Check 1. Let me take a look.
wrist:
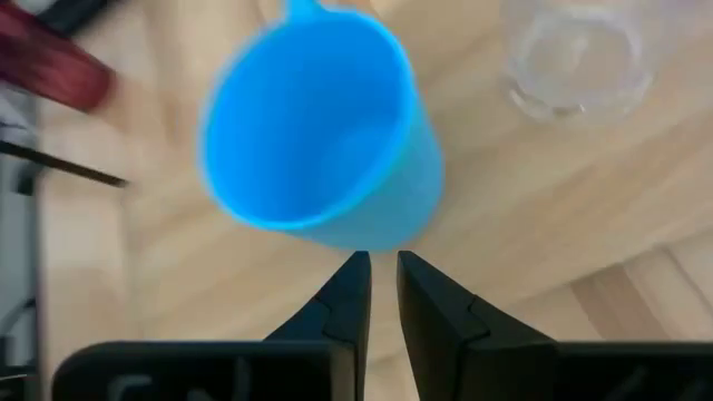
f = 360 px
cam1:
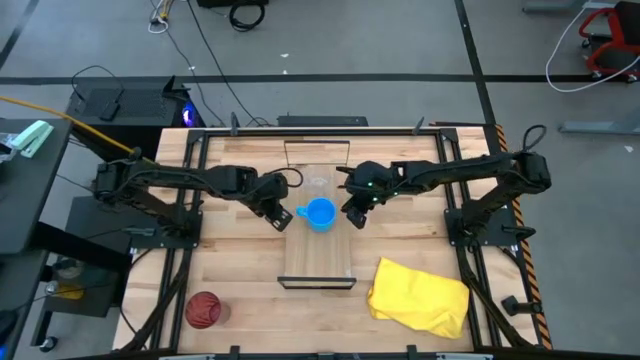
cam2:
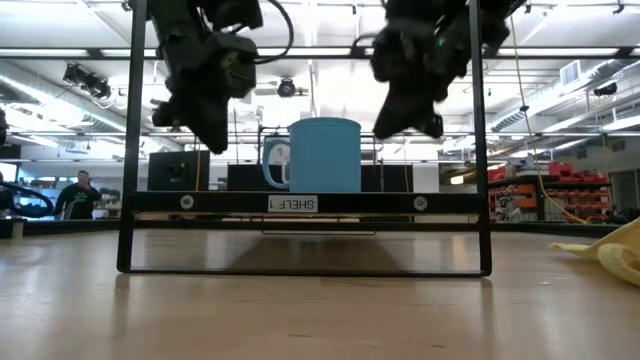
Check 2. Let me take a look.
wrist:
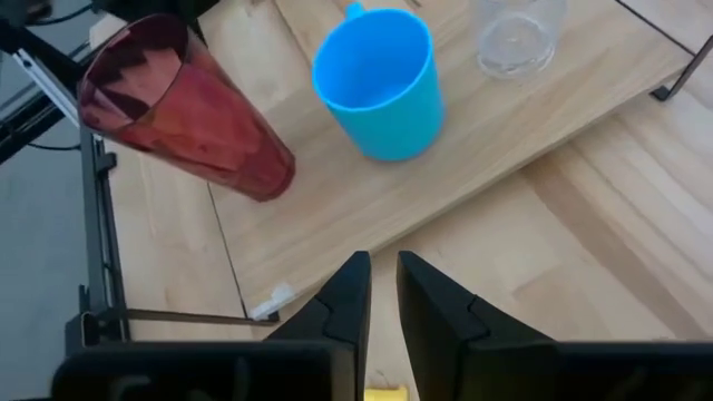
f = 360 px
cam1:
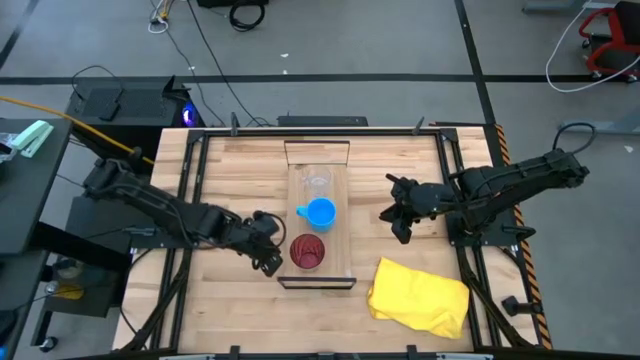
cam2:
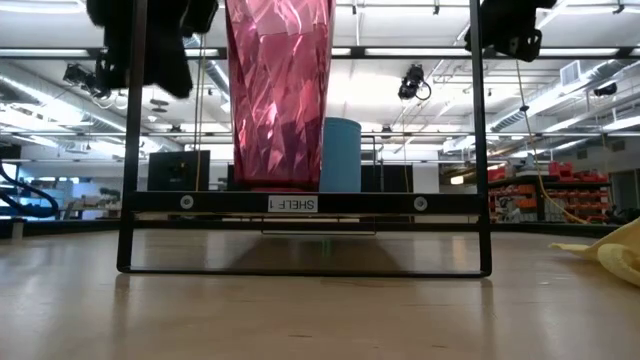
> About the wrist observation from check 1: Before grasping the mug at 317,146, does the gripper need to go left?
Yes.
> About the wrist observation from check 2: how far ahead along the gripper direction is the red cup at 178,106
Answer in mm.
Approximately 137mm.
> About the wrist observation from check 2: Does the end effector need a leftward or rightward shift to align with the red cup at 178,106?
Left.
